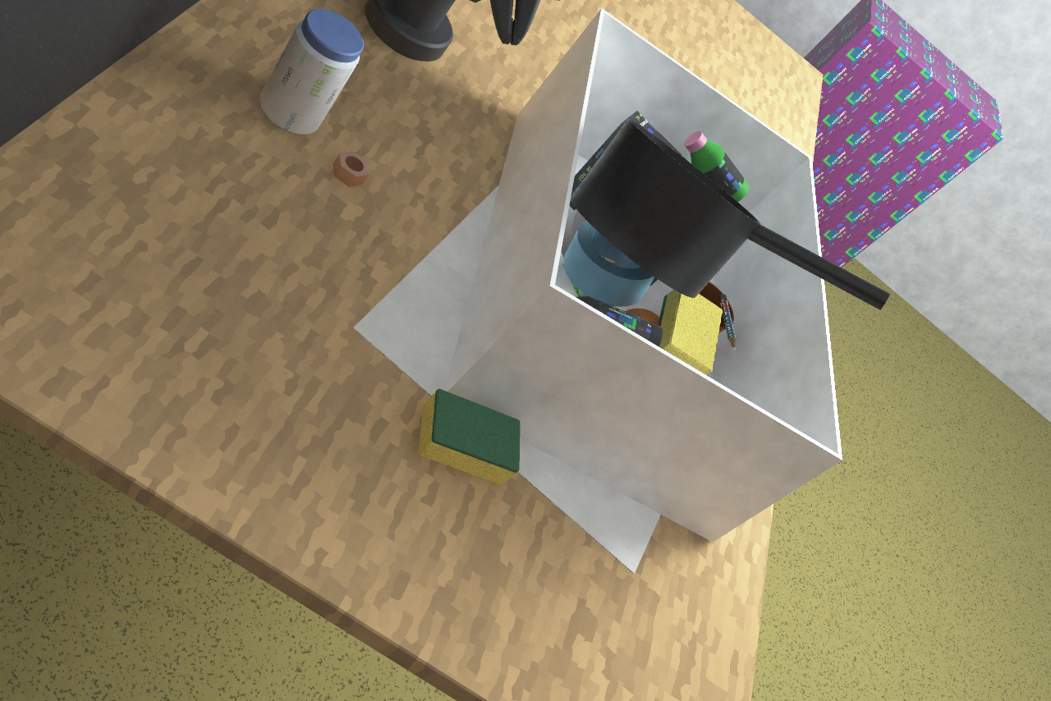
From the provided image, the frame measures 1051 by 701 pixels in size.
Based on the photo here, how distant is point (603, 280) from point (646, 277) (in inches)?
2.19

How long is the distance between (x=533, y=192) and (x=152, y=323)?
19.24 inches

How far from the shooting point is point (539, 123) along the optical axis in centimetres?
143.5

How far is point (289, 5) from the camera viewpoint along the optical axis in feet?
4.67

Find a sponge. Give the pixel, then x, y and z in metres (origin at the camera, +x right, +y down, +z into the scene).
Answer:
(690, 329), at (0.203, -0.026, 1.268)

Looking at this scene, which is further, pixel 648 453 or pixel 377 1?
pixel 377 1

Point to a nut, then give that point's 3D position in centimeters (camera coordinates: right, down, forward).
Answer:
(351, 168), at (-22.2, -23.1, 130.5)

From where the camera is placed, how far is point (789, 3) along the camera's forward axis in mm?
3688

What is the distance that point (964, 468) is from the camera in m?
3.75

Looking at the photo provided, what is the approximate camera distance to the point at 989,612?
130.18 inches

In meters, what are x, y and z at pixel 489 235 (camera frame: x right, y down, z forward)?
(-0.047, -0.153, 1.361)

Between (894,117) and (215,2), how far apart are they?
2.06 m

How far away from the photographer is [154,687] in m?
1.74

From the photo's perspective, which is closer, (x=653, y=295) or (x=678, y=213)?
(x=678, y=213)

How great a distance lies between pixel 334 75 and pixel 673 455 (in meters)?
0.60

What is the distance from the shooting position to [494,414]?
1.15 m

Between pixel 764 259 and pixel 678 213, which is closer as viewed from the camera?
pixel 678 213

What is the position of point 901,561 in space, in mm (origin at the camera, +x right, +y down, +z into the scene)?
(1167, 654, 3192)

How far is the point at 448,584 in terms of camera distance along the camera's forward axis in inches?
40.80
